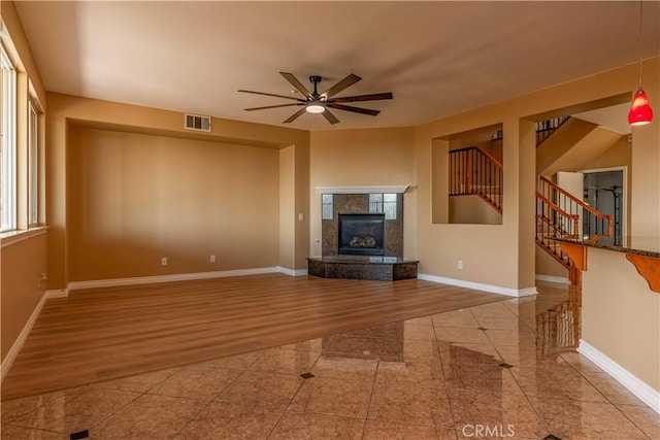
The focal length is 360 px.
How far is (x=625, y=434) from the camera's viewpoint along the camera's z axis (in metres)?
1.89

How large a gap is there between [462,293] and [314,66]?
373 cm

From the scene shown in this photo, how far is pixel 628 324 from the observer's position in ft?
7.93

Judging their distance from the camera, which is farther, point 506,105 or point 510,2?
point 506,105

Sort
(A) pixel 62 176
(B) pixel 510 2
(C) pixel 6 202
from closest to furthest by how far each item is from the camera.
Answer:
1. (B) pixel 510 2
2. (C) pixel 6 202
3. (A) pixel 62 176

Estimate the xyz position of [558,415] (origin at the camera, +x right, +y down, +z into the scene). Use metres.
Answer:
(1.30, 1.12, 2.07)

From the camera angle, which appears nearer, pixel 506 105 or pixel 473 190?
pixel 506 105

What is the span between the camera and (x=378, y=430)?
194cm

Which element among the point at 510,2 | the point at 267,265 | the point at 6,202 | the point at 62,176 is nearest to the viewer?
the point at 510,2

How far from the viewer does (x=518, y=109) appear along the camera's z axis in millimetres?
5059

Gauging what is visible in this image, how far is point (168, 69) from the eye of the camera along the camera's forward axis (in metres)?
4.12

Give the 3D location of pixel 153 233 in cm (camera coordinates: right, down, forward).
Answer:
(-293, 22, 603)

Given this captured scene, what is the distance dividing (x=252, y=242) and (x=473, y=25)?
515 centimetres

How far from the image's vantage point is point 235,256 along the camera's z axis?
6793mm

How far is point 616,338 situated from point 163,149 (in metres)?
6.32

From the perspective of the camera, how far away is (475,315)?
4.14m

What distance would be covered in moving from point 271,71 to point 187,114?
2329mm

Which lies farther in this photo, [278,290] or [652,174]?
[278,290]

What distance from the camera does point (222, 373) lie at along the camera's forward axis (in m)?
2.61

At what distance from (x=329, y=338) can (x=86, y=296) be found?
12.3ft

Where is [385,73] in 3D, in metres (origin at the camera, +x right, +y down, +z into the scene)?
(0.63, -1.68, 4.18)

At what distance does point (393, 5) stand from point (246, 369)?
3.00 m

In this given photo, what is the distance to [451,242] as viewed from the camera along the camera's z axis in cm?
605
